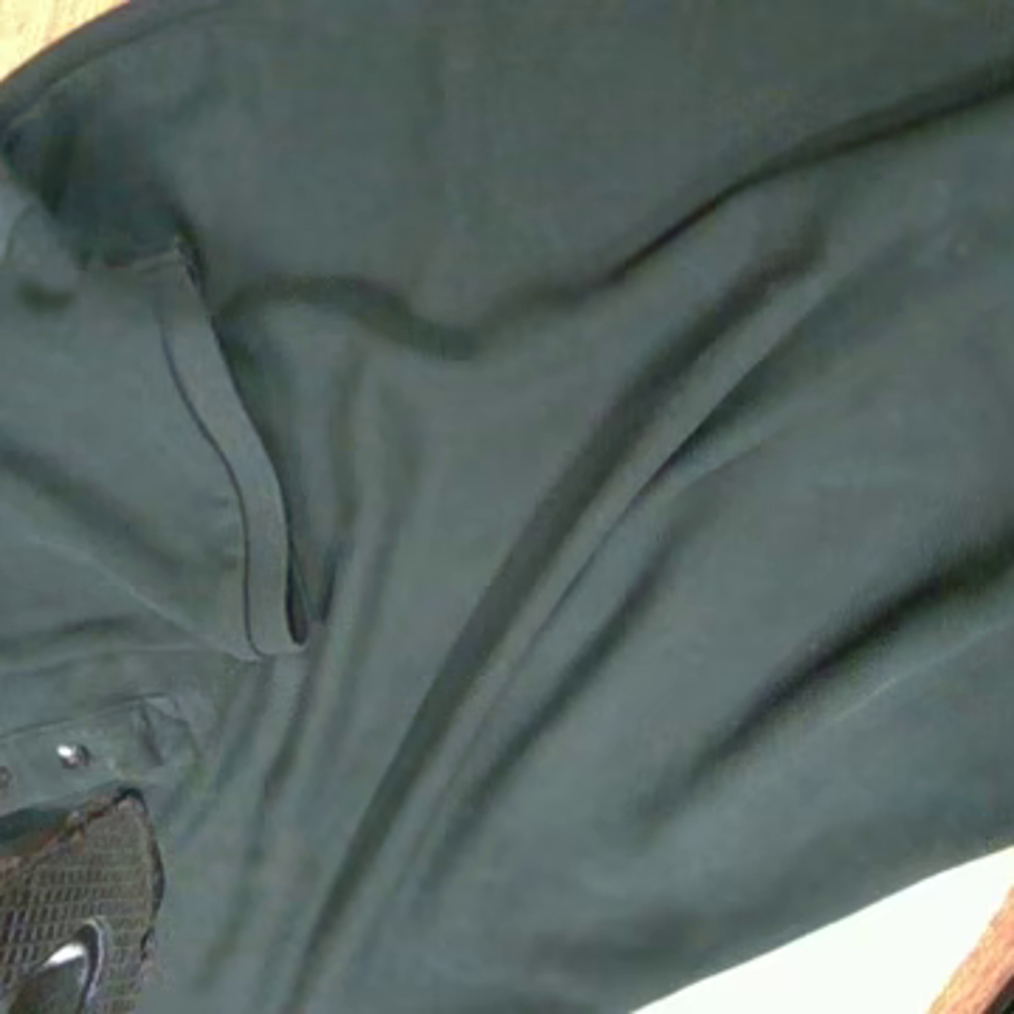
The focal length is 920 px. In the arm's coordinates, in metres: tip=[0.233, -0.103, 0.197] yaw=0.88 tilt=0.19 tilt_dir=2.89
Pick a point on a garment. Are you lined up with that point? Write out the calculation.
Garment: at (466, 474)
Going straight down, the gripper lands at: (674, 451)
Offset right in the image ≈ -0.070 m
Offset up in the image ≈ -0.010 m
Image right, in the arm's axes = (cos(yaw), sin(yaw)) = (cos(0.88), sin(0.88)) = (0.637, 0.771)
Image up, in the arm's axes = (-sin(yaw), cos(yaw)) = (-0.771, 0.637)
Move = offset right × image right + offset up × image up = -0.070 × (0.637, 0.771) + (-0.010) × (-0.771, 0.637) = (-0.037, -0.060) m
New position = tip + move = (0.233, -0.103) + (-0.037, -0.060) = (0.196, -0.163) m
Length of the move = √((-0.037)² + (-0.060)²) = 0.070 m
Lined up (within 0.02 m)? 0.070 ≥ 0.02, so no
